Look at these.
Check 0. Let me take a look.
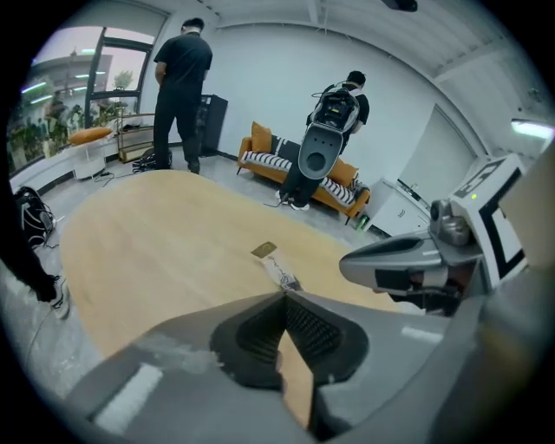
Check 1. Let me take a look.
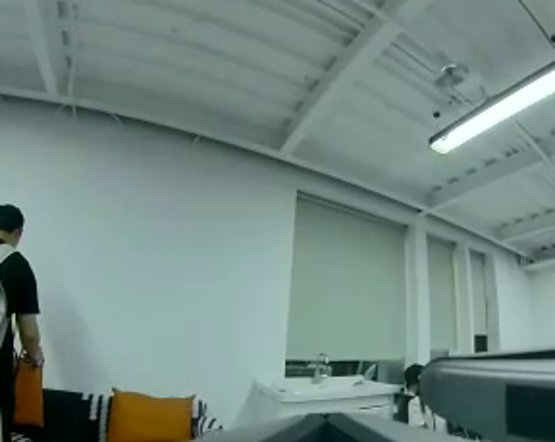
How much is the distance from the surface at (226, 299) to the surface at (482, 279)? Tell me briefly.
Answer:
Around 3.670 m, point to point.
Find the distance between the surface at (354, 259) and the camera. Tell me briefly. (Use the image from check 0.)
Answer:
Somewhere near 0.132 m.
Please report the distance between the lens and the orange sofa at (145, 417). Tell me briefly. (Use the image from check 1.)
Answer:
Estimated at 1.387 m.
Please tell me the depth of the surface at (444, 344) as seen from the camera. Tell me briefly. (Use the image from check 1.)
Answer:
Roughly 2.863 m.
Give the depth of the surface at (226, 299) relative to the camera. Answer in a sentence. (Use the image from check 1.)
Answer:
The surface at (226, 299) sits about 2.055 m away.
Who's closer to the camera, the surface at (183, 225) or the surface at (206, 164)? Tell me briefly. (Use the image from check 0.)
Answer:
The surface at (183, 225).
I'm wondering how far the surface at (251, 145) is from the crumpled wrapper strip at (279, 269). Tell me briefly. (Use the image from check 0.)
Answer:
Close to 1.652 m.
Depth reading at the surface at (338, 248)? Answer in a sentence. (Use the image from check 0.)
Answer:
It's 0.384 m away.
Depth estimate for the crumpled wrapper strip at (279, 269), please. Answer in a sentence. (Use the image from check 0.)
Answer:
That's 0.242 m.
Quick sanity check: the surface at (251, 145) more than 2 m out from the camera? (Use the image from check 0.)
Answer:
No
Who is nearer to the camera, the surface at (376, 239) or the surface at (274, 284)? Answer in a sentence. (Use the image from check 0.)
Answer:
The closer one is the surface at (274, 284).
